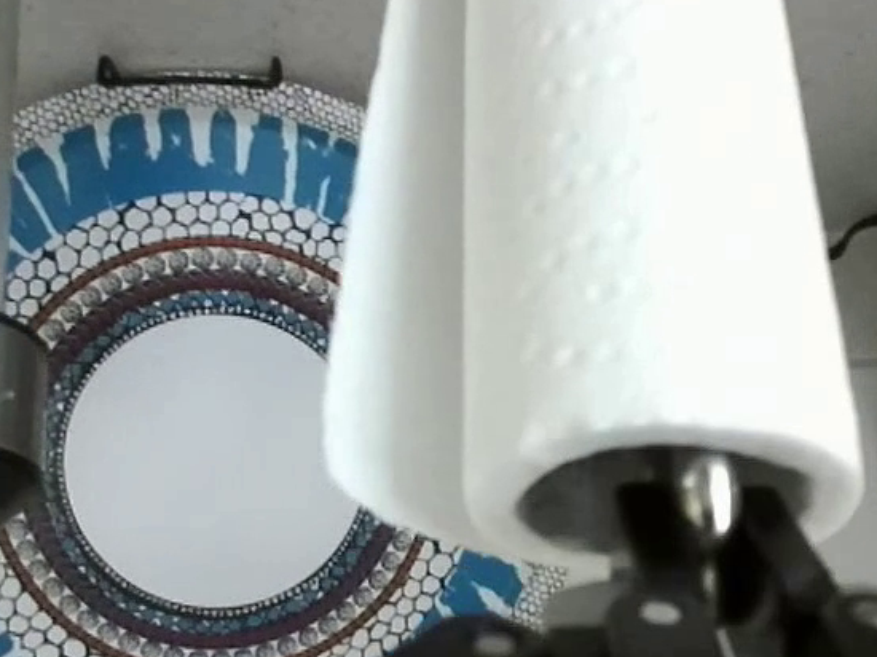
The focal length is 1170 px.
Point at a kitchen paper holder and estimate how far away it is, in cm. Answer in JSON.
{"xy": [638, 203], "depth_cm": 15.5}
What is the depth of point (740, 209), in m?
0.157
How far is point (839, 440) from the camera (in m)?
0.150
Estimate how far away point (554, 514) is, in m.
0.165
